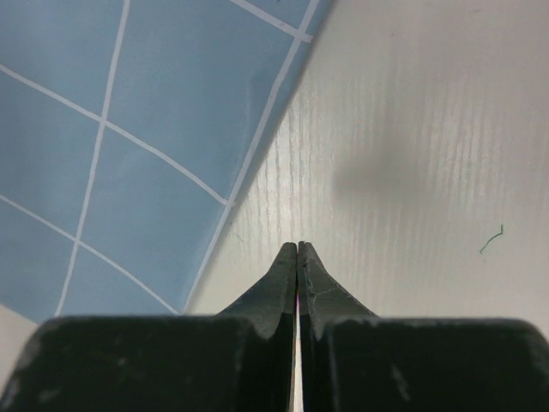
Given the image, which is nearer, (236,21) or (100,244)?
(236,21)

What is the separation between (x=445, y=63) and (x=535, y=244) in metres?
0.09

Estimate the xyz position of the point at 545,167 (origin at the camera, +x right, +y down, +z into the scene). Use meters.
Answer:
(0.113, -0.016, 0.146)

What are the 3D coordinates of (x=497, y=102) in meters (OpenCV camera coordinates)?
(0.090, -0.042, 0.142)

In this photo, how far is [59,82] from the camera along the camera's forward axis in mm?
197

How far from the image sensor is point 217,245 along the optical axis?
20.9 cm

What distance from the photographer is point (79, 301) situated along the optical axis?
0.26m

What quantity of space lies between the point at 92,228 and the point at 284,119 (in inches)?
5.48

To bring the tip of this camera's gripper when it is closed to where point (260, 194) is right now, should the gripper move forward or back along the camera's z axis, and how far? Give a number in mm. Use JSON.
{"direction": "forward", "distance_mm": 40}

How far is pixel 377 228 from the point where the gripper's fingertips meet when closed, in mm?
51

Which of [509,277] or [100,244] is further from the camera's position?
[100,244]

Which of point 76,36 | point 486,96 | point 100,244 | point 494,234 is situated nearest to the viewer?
point 486,96

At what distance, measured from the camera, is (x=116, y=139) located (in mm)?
200

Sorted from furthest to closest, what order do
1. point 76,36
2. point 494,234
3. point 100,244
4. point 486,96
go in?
1. point 100,244
2. point 76,36
3. point 494,234
4. point 486,96

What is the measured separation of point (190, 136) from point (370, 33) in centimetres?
9.6

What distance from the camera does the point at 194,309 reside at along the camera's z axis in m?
0.23

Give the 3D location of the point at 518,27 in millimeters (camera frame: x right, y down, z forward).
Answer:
(91, -67, 131)

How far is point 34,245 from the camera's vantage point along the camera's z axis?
9.83 inches

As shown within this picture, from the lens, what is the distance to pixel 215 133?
18.2 cm

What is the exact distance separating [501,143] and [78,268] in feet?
0.82

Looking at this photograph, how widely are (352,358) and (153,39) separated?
0.18m

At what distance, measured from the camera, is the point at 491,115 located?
0.14m

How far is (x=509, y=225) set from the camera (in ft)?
0.52

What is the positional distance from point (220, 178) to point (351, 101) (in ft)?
0.25

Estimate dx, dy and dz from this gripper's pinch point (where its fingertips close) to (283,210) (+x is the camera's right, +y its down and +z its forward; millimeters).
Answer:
(-4, -15, 40)

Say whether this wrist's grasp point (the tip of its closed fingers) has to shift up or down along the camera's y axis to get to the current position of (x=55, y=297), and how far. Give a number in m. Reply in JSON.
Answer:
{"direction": "down", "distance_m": 0.046}
